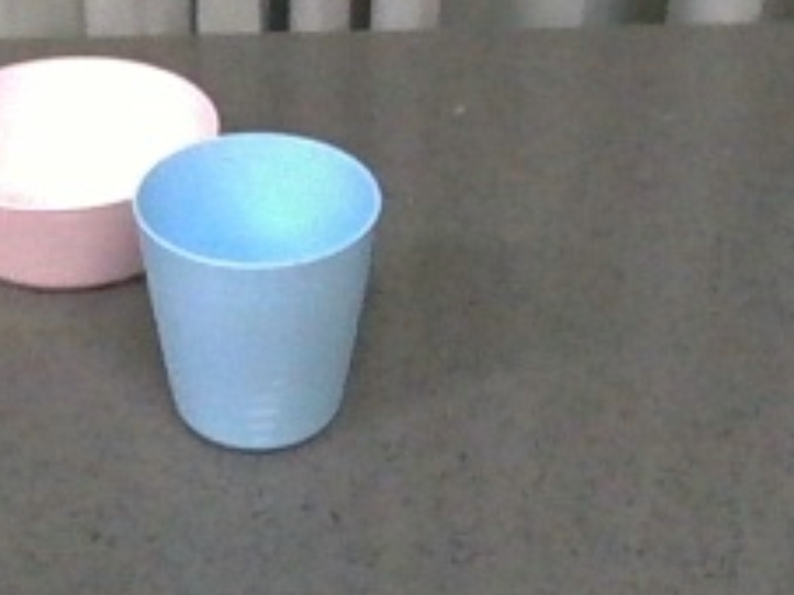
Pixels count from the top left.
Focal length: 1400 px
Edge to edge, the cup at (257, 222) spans 6.3 centimeters.
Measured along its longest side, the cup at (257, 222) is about 10.3 centimeters.
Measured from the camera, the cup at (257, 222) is 46.8 centimeters away.
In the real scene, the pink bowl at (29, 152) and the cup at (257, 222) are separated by 15.3 centimeters, point to point.
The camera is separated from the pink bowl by 58.4 centimeters.
